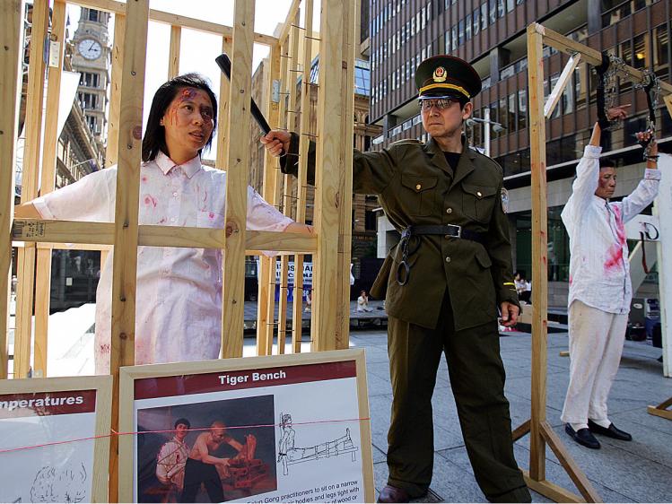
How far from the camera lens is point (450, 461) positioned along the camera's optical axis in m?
2.84

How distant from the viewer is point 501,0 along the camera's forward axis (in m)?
26.8

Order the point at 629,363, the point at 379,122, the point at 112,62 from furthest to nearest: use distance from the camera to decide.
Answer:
the point at 379,122, the point at 629,363, the point at 112,62

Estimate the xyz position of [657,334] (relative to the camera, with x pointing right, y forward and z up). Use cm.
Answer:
(543, 768, -139)

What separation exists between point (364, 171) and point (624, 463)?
2.47 meters

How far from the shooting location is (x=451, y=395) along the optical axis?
4.32 meters

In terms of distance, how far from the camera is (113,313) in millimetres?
1365

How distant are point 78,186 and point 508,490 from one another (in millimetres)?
2303

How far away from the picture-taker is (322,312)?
65.1 inches

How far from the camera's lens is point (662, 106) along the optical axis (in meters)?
18.1

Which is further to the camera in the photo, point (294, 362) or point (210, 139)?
point (210, 139)

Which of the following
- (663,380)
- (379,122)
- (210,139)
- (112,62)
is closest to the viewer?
(210,139)

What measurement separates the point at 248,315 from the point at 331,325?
42.5 ft

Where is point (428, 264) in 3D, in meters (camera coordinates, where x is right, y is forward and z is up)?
(0.48, 2.35, -0.06)

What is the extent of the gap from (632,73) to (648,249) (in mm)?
4226

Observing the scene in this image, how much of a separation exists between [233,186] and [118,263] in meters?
0.43

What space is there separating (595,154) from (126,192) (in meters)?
2.93

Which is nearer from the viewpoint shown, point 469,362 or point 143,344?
point 143,344

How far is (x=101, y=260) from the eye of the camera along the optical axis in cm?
245

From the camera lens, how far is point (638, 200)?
12.5 ft

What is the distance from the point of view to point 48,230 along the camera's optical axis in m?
1.35

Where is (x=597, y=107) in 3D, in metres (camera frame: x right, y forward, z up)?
(1.79, 3.10, 0.99)
